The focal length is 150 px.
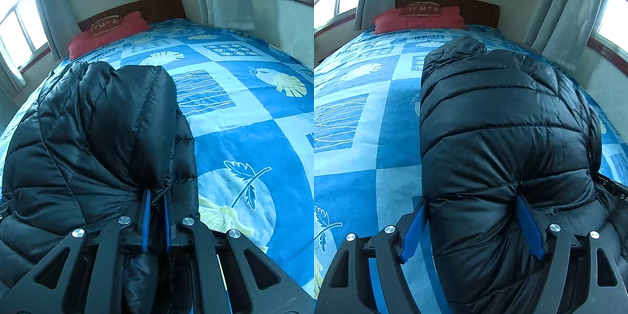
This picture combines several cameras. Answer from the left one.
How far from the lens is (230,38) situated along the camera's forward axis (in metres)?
0.419

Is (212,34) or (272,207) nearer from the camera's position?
(272,207)

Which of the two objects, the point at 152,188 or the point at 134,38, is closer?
the point at 152,188

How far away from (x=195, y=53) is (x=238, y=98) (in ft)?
0.859

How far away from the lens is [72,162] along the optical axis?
0.411ft

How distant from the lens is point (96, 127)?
0.424 feet

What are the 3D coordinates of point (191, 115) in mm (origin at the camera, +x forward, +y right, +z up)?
(204, 50, 59)

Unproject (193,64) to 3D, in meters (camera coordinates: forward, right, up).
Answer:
(0.303, 0.089, 0.224)

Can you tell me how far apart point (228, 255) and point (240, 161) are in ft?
0.387

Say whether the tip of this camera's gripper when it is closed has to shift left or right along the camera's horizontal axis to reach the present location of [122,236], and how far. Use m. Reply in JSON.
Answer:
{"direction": "left", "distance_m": 0.020}

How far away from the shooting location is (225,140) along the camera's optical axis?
6.56 inches

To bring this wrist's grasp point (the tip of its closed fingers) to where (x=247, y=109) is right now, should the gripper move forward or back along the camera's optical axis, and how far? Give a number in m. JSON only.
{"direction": "forward", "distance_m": 0.054}

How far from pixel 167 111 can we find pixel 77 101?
0.095 m

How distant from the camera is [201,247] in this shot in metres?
0.056

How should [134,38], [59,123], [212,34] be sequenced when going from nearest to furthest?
[59,123], [212,34], [134,38]

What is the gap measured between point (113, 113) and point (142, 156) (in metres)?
0.048

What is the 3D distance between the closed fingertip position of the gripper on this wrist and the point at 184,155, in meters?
0.045

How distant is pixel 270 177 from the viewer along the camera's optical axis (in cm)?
12.7

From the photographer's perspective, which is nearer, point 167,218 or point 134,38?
point 167,218

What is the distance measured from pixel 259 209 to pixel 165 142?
0.378 feet

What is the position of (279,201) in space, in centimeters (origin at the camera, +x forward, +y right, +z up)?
(11.0, 12.7, -4.7)

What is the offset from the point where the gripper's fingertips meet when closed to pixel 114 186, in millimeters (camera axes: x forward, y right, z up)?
(1, -41, 9)

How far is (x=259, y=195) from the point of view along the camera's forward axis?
0.401ft

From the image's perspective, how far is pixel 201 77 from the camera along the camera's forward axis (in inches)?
10.17

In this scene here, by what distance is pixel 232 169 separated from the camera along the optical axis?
14.6cm

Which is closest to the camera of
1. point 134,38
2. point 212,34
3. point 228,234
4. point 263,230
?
point 228,234

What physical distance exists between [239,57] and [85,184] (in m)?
0.452
